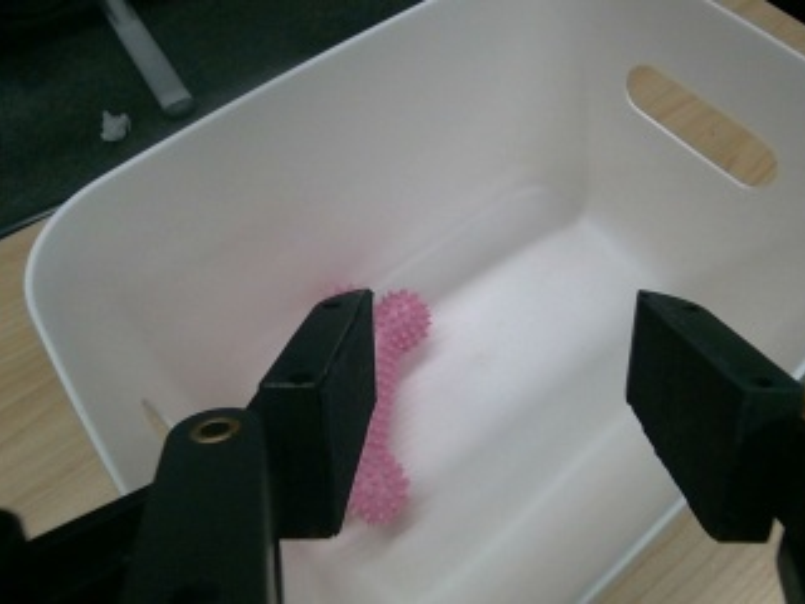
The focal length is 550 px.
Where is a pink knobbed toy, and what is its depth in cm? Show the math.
Position in the image: (401, 313)
Edge pixels: (375, 523), (406, 293)
Span in the image = √((406 - 375)² + (523 - 293)²) = 232 px
Actual span ≈ 11.0 cm
Distance from the camera = focal length · actual span / span in the image = 550 · 11.0 / 232 = 26.1 cm
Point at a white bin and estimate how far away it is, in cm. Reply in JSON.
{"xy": [449, 167], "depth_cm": 29.9}
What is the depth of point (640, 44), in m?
0.247
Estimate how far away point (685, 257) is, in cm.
30.4
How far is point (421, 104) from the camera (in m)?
0.254
